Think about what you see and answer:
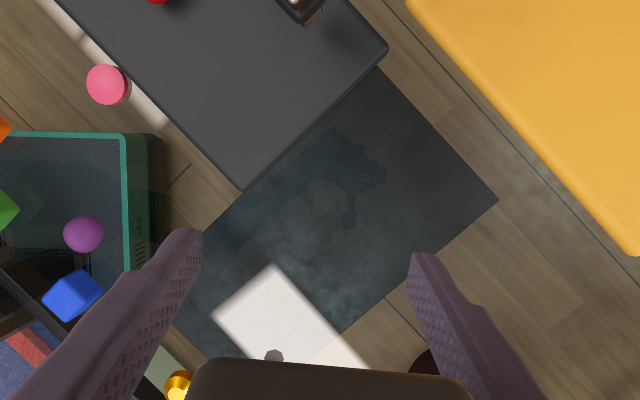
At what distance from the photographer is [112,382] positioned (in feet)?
0.287

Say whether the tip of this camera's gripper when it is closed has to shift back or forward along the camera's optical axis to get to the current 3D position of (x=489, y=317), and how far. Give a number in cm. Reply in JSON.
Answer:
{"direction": "back", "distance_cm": 4.2}

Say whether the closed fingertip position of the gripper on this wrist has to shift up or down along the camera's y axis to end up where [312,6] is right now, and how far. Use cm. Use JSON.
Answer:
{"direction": "up", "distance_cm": 13.4}

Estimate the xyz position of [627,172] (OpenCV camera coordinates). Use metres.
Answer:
(0.221, -0.020, 0.305)

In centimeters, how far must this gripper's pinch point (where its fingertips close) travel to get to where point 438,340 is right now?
5.9

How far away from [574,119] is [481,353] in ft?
0.846

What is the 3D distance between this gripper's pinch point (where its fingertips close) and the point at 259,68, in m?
0.197

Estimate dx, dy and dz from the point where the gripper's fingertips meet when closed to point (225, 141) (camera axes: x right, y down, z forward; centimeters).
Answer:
(-6.8, -6.9, 16.2)

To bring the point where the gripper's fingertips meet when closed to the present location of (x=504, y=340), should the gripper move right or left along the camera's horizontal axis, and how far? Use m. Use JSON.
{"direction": "right", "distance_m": 0.055}

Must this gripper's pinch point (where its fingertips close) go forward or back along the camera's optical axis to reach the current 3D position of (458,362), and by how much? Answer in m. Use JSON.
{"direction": "back", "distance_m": 0.056}

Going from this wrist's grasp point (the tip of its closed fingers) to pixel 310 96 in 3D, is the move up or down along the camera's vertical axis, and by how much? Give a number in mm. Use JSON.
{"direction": "up", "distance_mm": 101}

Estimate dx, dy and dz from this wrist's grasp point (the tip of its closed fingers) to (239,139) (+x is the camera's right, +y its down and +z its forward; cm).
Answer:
(-5.7, -7.0, 16.1)

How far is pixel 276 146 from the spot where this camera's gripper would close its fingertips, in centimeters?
17.4

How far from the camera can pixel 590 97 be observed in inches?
11.74

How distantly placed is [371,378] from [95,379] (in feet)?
0.212

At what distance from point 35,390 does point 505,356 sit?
10.4cm

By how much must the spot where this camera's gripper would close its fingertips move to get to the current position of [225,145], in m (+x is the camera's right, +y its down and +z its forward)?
(-0.068, -0.066, 0.162)

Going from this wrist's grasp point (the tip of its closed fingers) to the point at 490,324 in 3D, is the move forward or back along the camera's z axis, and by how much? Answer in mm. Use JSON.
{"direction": "back", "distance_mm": 45}

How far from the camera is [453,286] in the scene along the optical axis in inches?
5.60

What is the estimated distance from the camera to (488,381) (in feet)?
0.323
